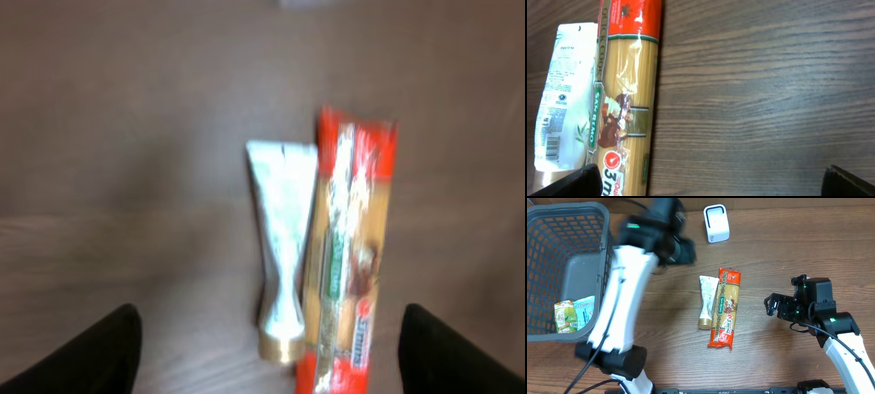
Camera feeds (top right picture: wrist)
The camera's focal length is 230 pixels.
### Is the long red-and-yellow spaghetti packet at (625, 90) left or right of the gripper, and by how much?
left: 92 millimetres

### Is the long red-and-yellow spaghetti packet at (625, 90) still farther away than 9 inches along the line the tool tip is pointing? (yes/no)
no

